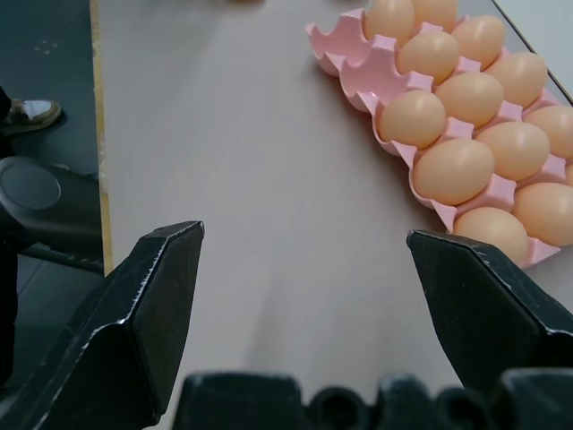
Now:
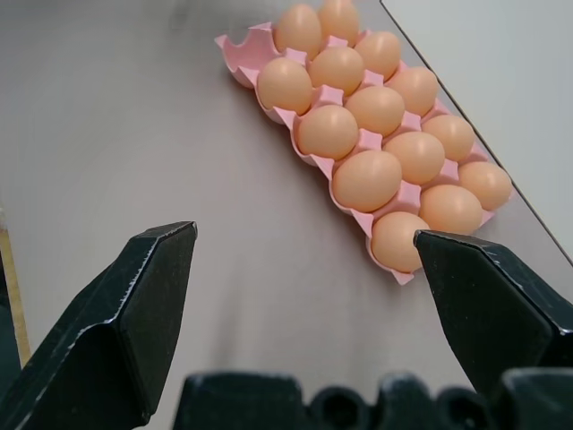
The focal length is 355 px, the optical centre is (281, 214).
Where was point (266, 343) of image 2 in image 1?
[328, 327]
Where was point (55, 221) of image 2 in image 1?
[145, 190]
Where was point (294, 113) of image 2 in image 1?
[377, 98]
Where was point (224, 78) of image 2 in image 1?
[310, 66]
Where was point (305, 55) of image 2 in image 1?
[395, 42]
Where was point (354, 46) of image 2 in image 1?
[449, 31]
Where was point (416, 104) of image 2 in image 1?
[519, 93]
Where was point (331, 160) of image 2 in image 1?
[414, 148]
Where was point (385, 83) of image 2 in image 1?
[482, 71]
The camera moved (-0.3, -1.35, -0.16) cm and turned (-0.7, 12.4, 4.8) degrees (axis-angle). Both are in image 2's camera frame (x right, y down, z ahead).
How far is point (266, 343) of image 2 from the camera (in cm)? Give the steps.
Same point in image 1: (328, 327)
Lens distortion: small
With the camera's turn undone = (328, 327) rotated by (0.7, -12.4, -4.8) degrees = (260, 320)
Disparity in y = 320 - 343 = -23 px
Pixels from centre = 320 - 214 = 106 px
Depth = (focal length × move down - pixels from centre × move ahead) / disparity = (355 × (-1.35) - 106 × (-0.16)) / (-23) = (-479.25 - (-16.96)) / (-23) = -462.29 / (-23) = 20.1 cm
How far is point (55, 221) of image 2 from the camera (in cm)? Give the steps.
Same point in image 1: (145, 190)
Lens distortion: small
With the camera's turn undone = (145, 190) rotated by (0.7, -12.4, -4.8) degrees = (45, 199)
Disparity in y = 199 - 221 = -22 px
Pixels from centre = 199 - 214 = -15 px
Depth = (focal length × move down - pixels from centre × move ahead) / disparity = (355 × (-1.35) - (-15) × (-0.16)) / (-22) = (-479.25 - 2.4) / (-22) = -481.65 / (-22) = 21.9 cm
